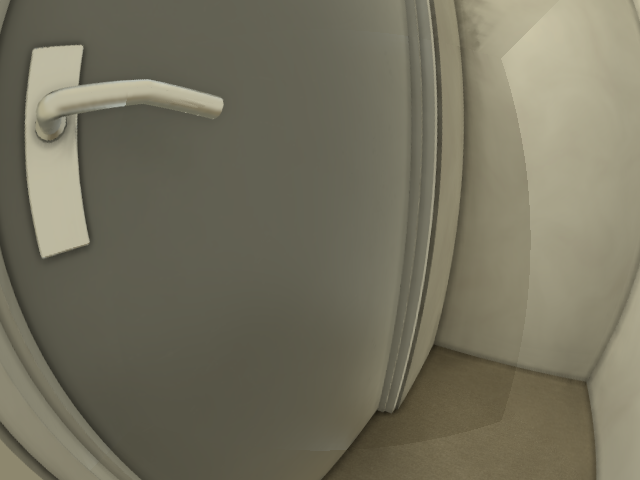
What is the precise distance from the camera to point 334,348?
1.631 feet

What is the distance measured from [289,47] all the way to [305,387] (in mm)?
529

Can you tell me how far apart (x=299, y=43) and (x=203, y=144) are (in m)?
0.19

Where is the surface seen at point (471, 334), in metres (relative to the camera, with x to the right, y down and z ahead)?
(0.799, 0.498, 1.198)

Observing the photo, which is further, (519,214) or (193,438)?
(519,214)

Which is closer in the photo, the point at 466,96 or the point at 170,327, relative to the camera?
the point at 170,327

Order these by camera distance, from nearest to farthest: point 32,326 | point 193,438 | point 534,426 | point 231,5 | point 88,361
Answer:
1. point 32,326
2. point 88,361
3. point 231,5
4. point 193,438
5. point 534,426

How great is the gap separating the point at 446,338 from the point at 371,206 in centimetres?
115.4

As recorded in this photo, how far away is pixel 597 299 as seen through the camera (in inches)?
29.26

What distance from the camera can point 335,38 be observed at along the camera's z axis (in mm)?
327

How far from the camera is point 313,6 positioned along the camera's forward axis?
274 mm

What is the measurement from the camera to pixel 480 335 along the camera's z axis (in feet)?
3.83

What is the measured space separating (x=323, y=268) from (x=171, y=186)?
0.27m

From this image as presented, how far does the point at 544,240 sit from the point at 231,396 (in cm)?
127.0

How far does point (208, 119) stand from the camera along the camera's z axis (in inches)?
8.34

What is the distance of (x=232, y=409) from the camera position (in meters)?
0.29

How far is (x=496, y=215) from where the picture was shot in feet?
3.32

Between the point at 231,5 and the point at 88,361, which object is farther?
the point at 231,5

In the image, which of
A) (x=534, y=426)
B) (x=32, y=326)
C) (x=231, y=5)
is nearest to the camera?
(x=32, y=326)

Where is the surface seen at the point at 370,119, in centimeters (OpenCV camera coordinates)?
(9.2, -22.1, 45.1)

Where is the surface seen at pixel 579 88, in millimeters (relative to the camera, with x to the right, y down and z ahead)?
(1087, -634, 608)

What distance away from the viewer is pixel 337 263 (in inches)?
17.45

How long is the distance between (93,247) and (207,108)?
0.13m
